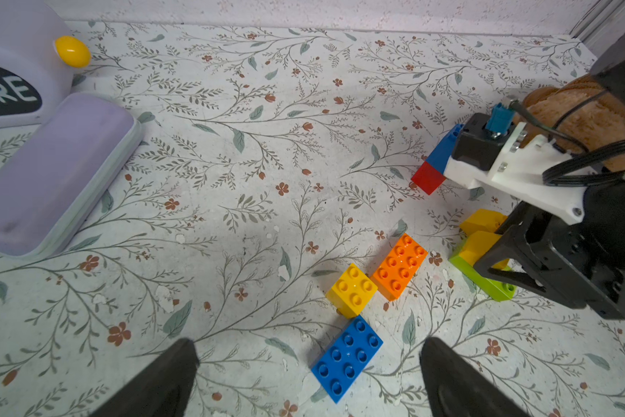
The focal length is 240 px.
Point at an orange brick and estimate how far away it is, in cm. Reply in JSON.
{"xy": [397, 270], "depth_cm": 24.8}
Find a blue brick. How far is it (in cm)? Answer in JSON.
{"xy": [346, 358], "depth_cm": 21.0}
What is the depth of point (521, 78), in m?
0.449
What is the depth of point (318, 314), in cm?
24.0
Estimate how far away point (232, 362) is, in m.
0.215
